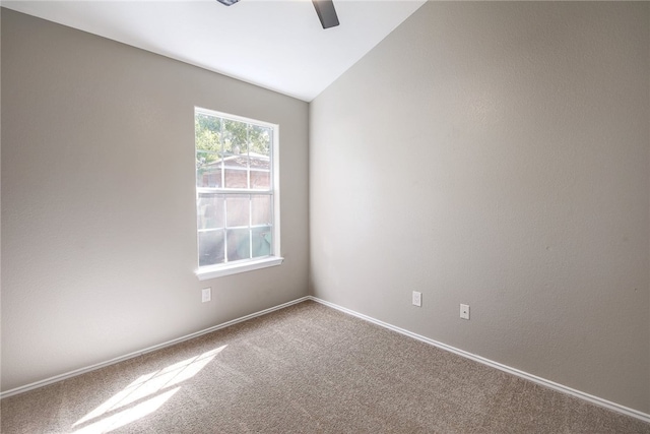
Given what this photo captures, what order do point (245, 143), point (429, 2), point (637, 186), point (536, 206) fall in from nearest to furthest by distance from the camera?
1. point (637, 186)
2. point (536, 206)
3. point (429, 2)
4. point (245, 143)

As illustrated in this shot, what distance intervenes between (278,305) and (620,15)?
3398mm

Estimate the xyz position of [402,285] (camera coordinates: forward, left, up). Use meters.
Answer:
(2.65, -0.70, -0.61)

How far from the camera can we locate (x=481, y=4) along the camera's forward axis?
2.08m

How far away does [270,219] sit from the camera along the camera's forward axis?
10.6 feet

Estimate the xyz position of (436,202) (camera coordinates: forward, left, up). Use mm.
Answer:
(2385, -904, 116)

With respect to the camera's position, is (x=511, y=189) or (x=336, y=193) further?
(x=336, y=193)

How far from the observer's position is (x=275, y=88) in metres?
3.05

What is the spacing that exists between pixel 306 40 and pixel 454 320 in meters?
2.59

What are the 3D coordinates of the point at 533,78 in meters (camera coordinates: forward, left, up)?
(1.89, -1.34, 0.89)

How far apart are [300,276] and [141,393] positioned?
6.15ft

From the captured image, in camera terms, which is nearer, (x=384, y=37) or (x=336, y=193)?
(x=384, y=37)

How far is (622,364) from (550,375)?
14.8 inches

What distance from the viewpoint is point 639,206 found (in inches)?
62.7

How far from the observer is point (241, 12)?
207cm

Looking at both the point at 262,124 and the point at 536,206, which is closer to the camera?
the point at 536,206

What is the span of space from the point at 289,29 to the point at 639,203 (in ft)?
8.32

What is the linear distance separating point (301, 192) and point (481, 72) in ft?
6.73

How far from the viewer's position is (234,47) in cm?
236

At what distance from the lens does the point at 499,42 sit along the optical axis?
79.5 inches

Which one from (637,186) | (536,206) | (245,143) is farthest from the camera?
(245,143)

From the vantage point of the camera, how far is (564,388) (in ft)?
6.08

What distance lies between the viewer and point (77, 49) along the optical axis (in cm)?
197
